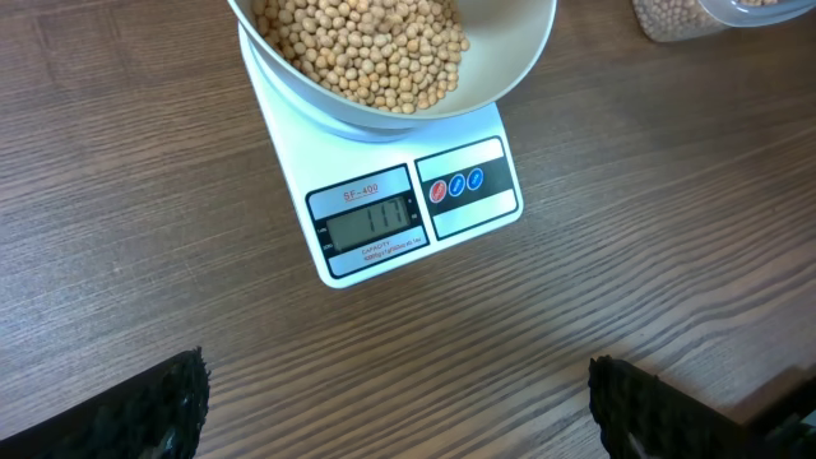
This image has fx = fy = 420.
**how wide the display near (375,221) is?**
2 cm

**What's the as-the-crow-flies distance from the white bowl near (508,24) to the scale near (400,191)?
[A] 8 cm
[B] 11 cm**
B

